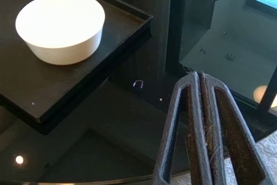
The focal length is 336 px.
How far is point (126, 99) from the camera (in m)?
0.45
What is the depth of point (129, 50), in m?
0.51
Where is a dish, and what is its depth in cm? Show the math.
Location: (61, 28)
Opposite edges: (15, 28), (103, 28)
Size in pixels = 103 - 15 = 88 px
Actual size: about 11.4 cm
Depth = focal length * actual size / size in pixels = 336 * 11.4 / 88 = 43.5 cm
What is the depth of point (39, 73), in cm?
45.6
